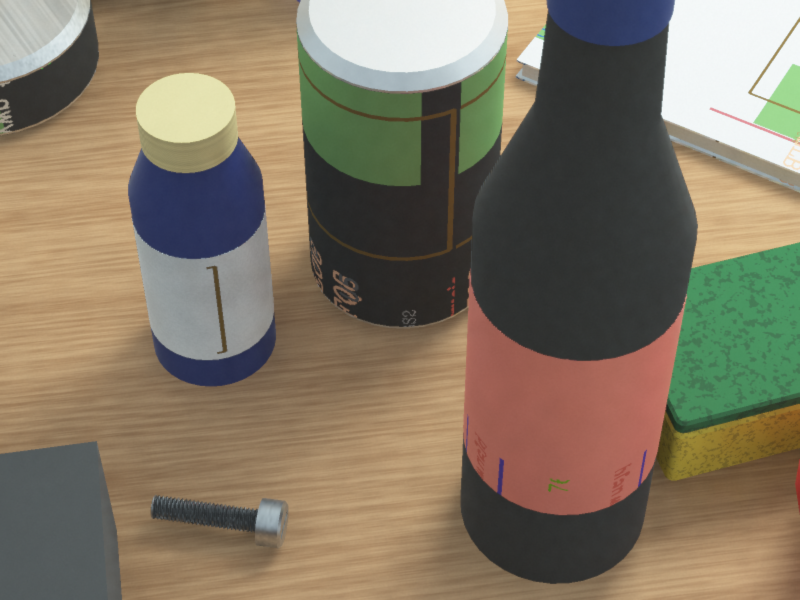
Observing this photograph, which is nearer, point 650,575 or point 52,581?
point 52,581

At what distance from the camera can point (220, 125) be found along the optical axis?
54.4 centimetres

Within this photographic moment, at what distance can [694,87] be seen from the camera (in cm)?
70.2

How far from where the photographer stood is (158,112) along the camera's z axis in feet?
1.797

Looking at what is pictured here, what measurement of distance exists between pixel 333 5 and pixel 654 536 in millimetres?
197

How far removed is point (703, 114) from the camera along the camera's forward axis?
692 mm

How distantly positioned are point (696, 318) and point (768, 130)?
0.121m

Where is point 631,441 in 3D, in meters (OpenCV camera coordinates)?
(0.066, 0.041, 0.521)

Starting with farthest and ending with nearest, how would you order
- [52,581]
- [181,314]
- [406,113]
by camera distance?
[181,314], [406,113], [52,581]

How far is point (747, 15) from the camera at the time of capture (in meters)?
0.728

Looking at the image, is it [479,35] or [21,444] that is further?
[21,444]

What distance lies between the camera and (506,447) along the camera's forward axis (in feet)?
1.726

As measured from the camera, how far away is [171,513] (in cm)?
57.8

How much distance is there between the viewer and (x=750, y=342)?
1.939 feet

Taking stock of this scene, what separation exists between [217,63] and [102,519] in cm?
25.1

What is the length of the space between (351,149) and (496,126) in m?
0.049

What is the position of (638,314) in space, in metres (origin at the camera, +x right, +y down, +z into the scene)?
(0.062, 0.004, 0.473)
